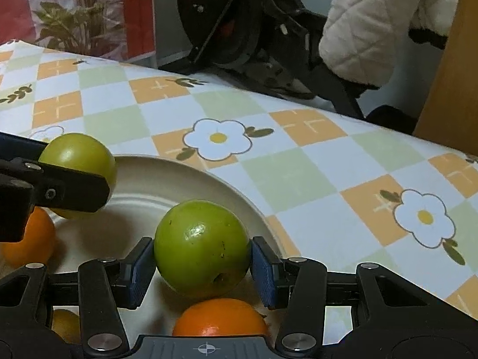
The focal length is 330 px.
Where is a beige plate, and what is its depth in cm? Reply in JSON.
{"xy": [152, 185], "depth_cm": 21.6}
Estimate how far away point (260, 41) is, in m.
1.070
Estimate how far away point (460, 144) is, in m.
0.370
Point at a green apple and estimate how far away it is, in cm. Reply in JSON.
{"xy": [201, 242], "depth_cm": 12.7}
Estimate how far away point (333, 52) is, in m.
0.593
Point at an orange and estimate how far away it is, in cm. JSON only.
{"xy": [218, 316], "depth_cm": 13.2}
